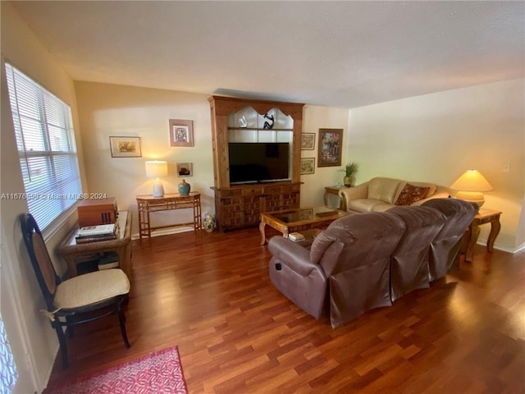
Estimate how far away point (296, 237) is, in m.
2.979
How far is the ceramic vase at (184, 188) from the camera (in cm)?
388.5
